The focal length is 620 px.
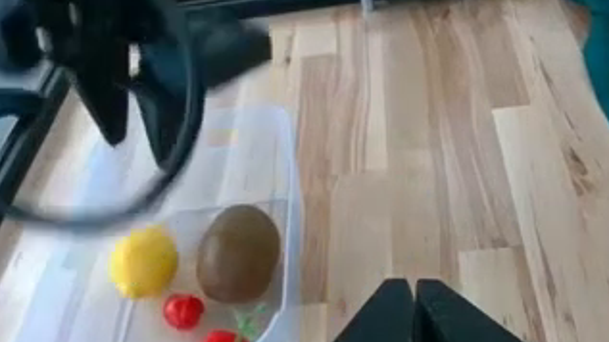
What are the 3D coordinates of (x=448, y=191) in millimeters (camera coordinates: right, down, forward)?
(108, 15, 456)

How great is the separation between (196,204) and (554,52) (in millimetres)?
340

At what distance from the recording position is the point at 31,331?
0.45 metres

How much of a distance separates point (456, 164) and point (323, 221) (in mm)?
112

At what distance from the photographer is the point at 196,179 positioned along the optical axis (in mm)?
528

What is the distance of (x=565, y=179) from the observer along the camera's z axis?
43.9 cm

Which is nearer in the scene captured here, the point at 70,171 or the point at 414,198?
the point at 414,198

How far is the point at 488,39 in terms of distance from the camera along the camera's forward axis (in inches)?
22.95

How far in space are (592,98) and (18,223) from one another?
0.48 meters

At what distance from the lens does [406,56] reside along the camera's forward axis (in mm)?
593

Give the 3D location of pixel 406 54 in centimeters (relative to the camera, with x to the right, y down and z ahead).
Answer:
(9.8, -11.0, 59.3)

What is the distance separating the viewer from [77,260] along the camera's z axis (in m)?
0.49

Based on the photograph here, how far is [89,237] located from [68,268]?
0.03m

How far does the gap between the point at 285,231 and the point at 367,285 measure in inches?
3.13

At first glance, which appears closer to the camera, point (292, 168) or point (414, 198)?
point (414, 198)

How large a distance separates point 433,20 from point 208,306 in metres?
0.37

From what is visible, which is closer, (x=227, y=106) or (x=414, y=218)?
(x=414, y=218)

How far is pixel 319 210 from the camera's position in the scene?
47.4cm

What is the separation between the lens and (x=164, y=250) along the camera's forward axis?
1.459ft

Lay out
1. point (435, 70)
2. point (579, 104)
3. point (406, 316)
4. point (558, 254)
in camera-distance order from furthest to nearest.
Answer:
point (435, 70) > point (579, 104) > point (558, 254) > point (406, 316)

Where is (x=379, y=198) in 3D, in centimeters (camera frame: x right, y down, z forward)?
(5.8, 2.2, 46.9)

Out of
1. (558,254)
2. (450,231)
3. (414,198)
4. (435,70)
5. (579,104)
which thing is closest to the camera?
(558,254)

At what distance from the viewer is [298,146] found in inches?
21.00
